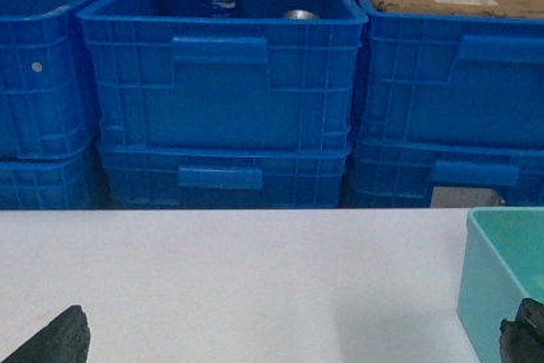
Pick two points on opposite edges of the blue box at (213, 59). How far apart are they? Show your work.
Real size ≈ 29.1 cm
Opposite edges: (92, 58), (353, 61)
Apparent size = √((353 - 92)² + (61 - 58)²) = 261 px
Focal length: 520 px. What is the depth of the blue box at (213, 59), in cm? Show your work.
Depth = focal length · real size / apparent size = 520 · 29.1 / 261 = 58.0 cm
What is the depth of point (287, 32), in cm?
54.4
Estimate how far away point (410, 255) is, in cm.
52.8
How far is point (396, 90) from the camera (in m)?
0.621
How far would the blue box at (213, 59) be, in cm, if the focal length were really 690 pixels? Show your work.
Depth = focal length · real size / apparent size = 690 · 29.1 / 261 = 76.9 cm
